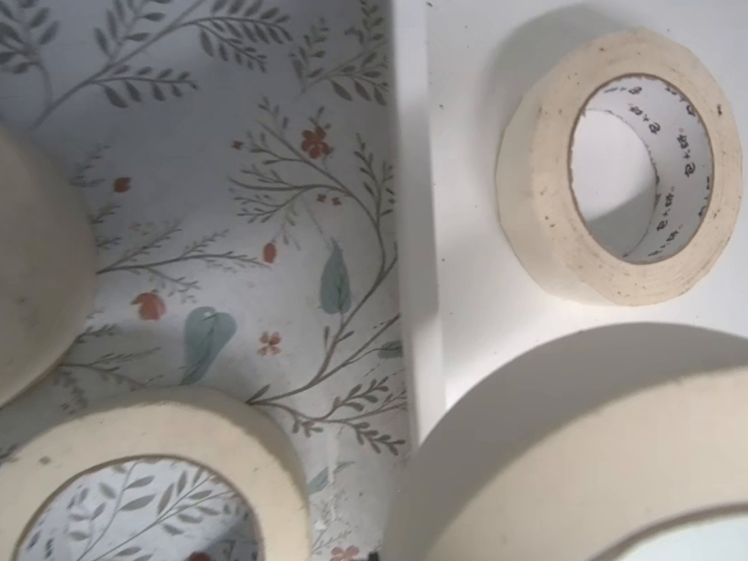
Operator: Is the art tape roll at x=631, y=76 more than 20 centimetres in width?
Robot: No.
